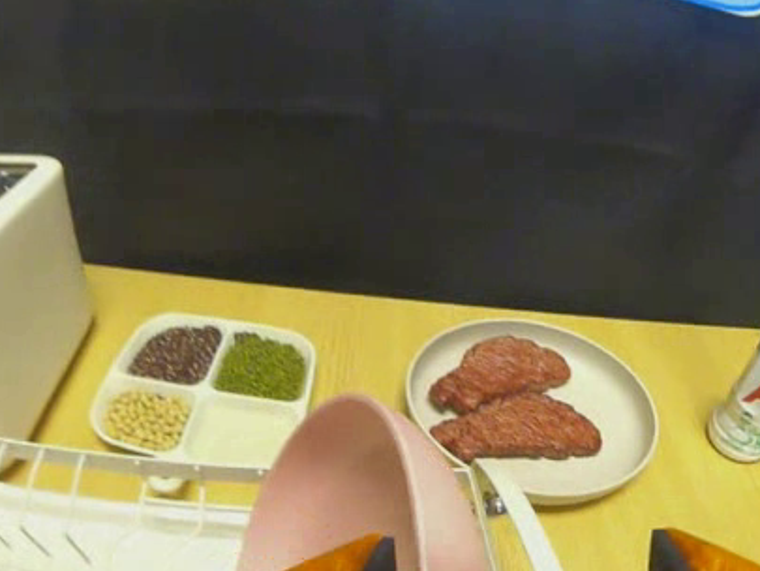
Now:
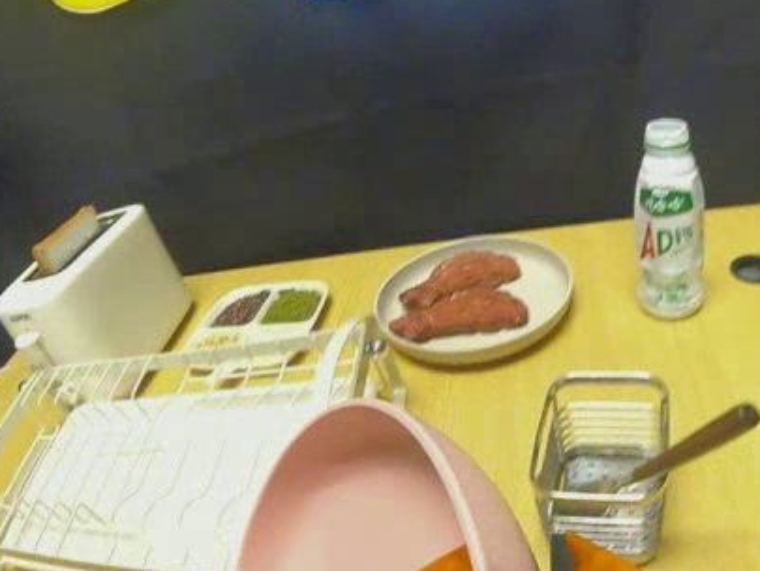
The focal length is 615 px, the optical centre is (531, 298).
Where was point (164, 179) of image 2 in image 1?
[89, 121]
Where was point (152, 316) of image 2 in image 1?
[43, 346]
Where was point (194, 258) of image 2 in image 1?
[103, 243]
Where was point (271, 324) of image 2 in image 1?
[232, 392]
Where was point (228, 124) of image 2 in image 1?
[208, 78]
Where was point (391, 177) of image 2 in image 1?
[401, 208]
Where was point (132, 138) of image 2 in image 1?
[68, 51]
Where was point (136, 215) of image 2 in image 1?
[47, 175]
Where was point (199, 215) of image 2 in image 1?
[129, 187]
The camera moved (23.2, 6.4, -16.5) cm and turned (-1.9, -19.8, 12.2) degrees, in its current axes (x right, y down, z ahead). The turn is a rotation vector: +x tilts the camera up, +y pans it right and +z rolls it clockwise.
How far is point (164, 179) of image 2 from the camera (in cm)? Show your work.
Same point in image 1: (89, 121)
Lens distortion: too large to triangulate
Depth ≈ 72.7 cm
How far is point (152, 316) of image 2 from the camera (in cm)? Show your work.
Same point in image 1: (43, 346)
Lens distortion: too large to triangulate
Depth ≈ 63.1 cm
